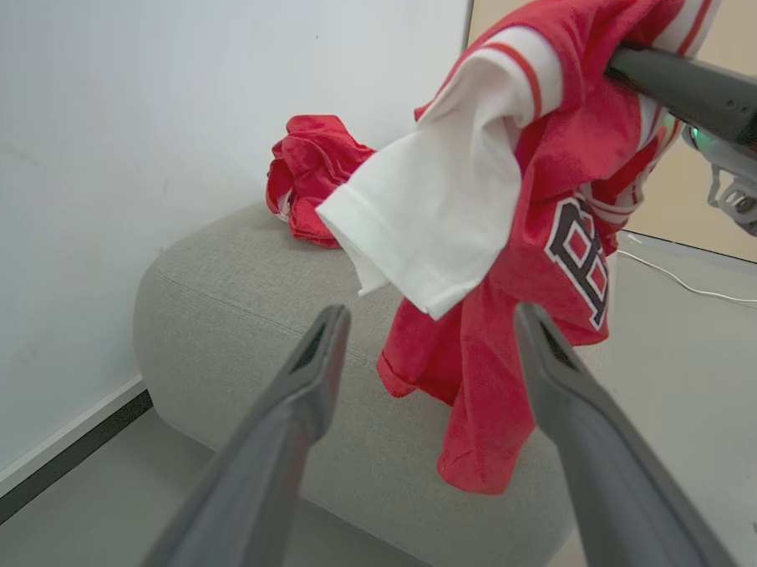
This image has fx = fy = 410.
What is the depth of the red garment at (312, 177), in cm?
47.0
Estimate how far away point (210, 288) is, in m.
0.443
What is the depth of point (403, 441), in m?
0.372
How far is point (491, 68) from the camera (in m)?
0.146
